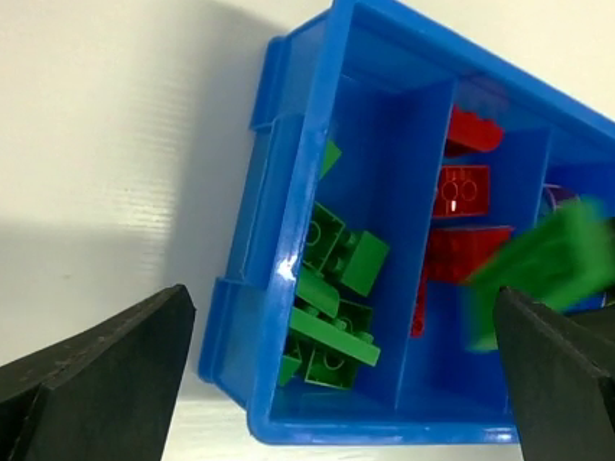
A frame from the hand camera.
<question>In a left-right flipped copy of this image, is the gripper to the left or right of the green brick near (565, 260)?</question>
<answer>Right</answer>
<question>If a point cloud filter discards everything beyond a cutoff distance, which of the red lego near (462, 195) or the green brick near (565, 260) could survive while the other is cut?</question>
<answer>The green brick</answer>
